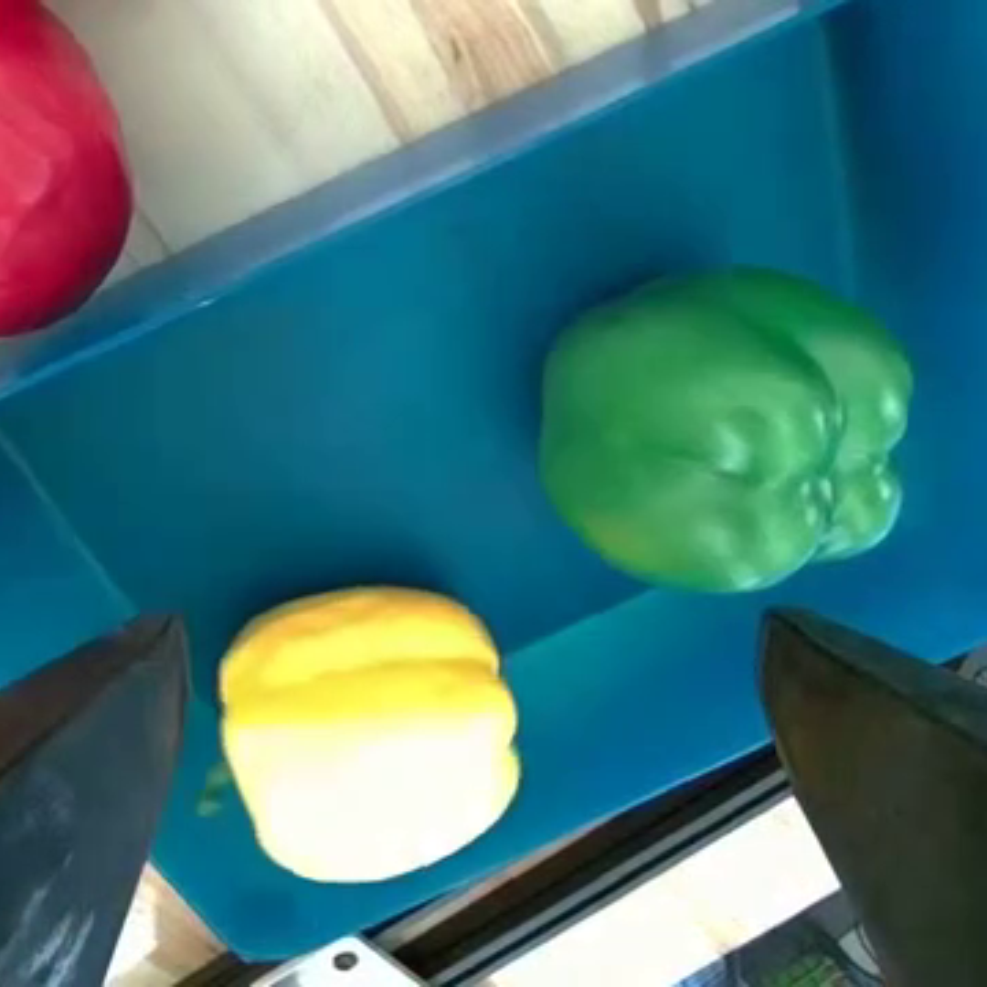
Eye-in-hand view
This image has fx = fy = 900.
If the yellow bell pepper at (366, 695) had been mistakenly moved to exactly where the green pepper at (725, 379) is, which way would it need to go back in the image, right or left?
left
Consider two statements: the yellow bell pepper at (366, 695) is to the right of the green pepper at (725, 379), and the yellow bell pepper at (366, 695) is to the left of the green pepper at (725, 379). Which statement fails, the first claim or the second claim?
the first claim
